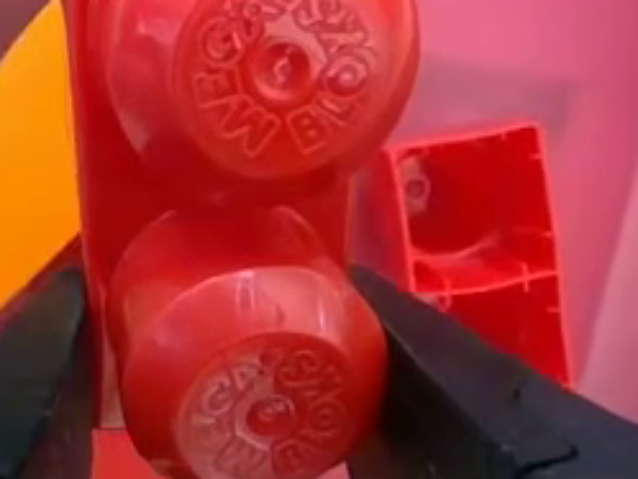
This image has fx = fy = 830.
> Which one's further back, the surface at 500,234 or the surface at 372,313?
the surface at 500,234
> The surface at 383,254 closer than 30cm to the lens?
yes
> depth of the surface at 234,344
about 7.8cm
